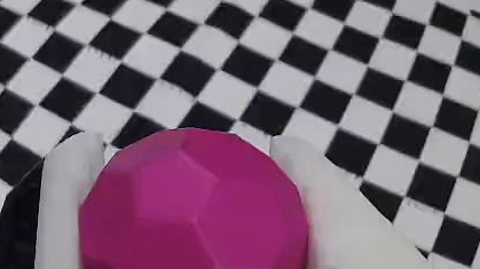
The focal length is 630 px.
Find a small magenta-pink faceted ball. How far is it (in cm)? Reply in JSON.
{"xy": [194, 221], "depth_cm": 7.6}
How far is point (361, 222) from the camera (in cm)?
8.3
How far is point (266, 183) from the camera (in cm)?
8.4
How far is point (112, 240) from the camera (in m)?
0.080
